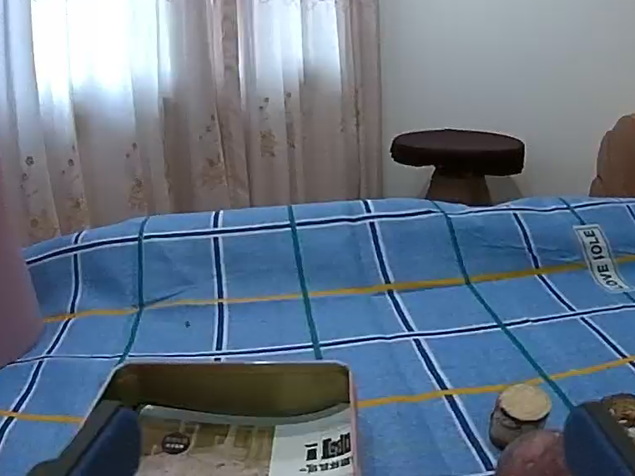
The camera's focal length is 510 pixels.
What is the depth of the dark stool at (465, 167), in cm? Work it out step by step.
True span ≈ 54.3 cm
Edges: (396, 161), (520, 172)
Span in the image = √((520 − 396)² + (172 − 161)²) = 124 px
Distance from the camera = focal length × true span ÷ span in the image = 510 × 54.3 ÷ 124 = 223.3 cm
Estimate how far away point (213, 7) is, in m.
1.361
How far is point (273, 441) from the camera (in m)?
0.293
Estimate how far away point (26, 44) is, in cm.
85.3
